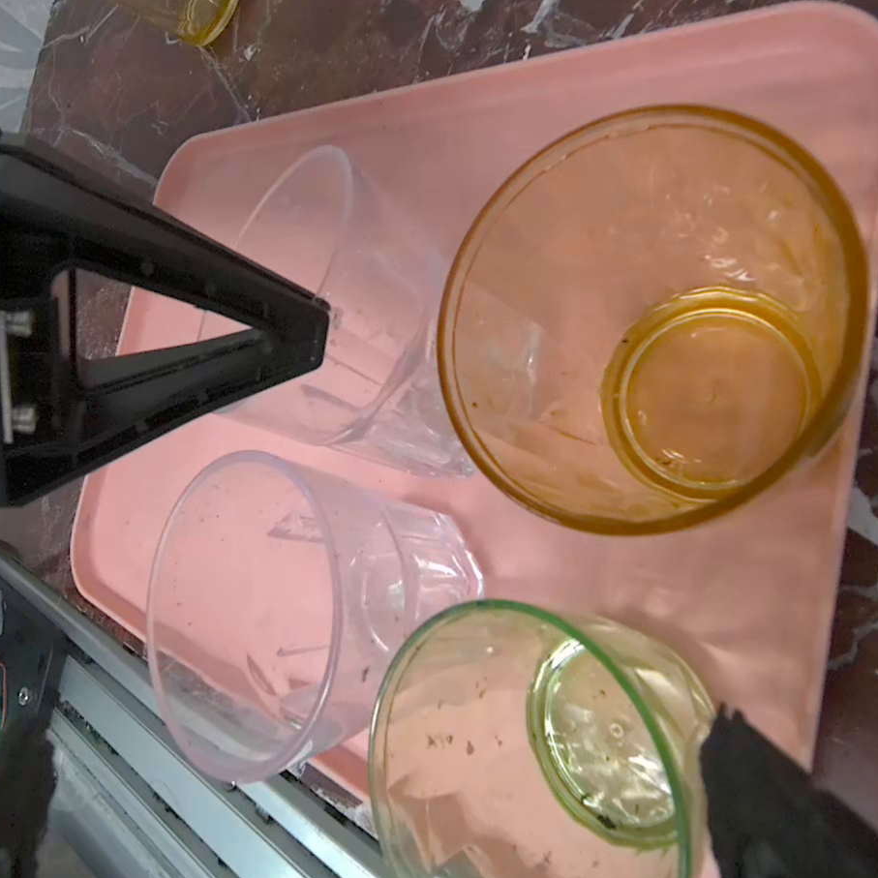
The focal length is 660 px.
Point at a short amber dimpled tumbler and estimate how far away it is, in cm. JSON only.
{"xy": [661, 401], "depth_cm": 21.0}
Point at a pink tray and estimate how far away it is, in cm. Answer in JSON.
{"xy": [726, 590], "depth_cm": 18.9}
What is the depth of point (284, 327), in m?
0.159
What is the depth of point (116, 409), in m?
0.152
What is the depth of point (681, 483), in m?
0.200
